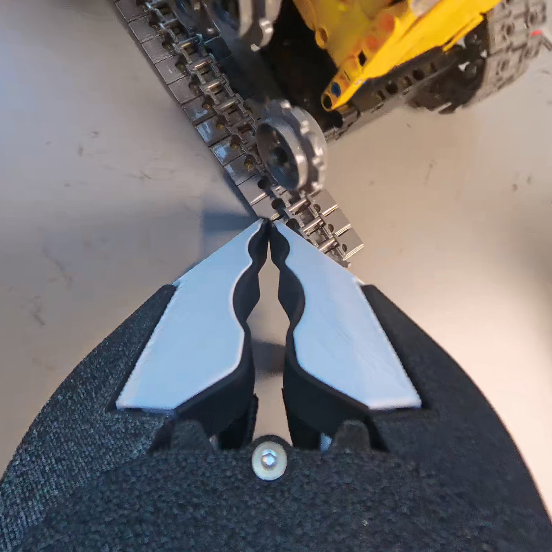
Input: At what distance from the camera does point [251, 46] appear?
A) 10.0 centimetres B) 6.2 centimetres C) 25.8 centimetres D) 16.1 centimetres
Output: A
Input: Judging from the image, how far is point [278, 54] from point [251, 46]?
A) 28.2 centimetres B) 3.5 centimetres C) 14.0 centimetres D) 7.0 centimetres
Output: B
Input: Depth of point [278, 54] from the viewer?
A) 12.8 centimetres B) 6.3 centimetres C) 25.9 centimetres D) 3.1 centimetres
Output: A
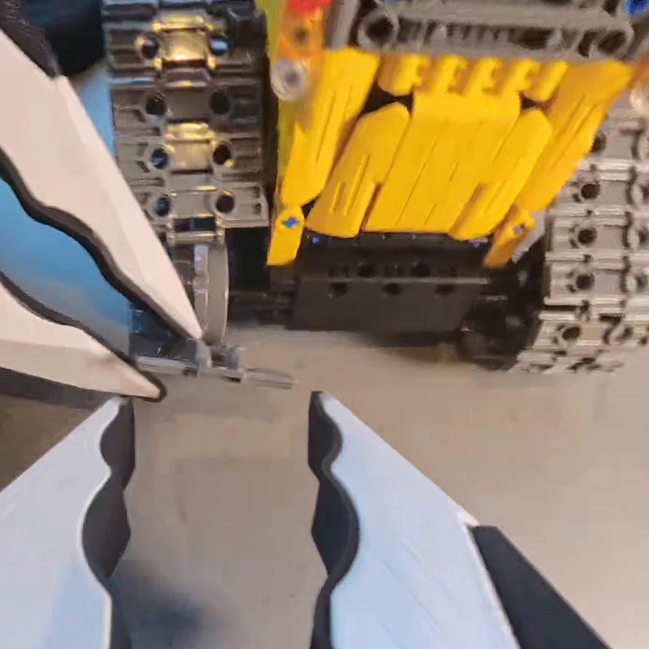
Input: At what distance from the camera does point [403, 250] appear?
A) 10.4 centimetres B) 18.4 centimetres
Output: B
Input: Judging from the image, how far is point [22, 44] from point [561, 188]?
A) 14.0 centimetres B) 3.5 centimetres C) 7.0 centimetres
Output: A
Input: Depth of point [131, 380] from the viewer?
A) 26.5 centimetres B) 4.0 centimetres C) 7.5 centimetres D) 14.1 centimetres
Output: D
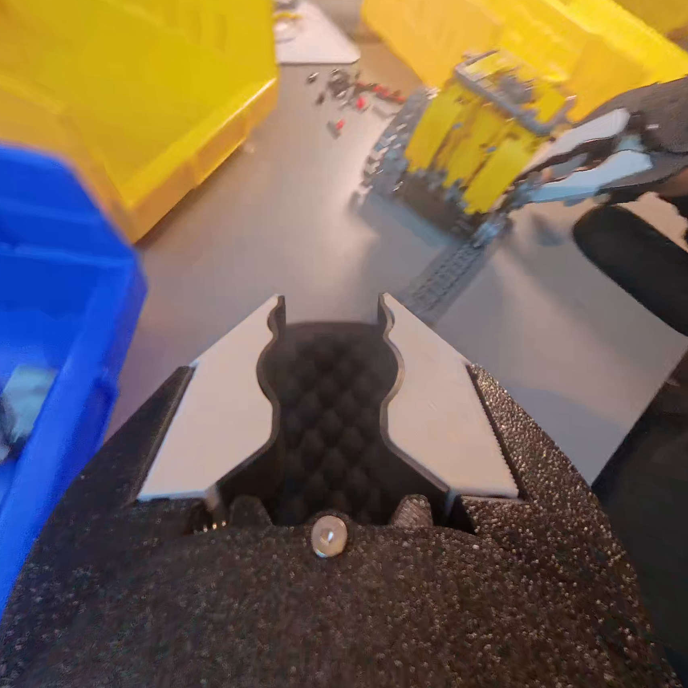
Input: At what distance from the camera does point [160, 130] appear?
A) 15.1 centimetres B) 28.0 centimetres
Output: B
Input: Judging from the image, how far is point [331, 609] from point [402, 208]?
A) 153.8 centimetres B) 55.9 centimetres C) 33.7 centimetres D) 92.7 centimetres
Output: C
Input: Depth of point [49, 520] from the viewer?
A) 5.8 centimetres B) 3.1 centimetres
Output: A
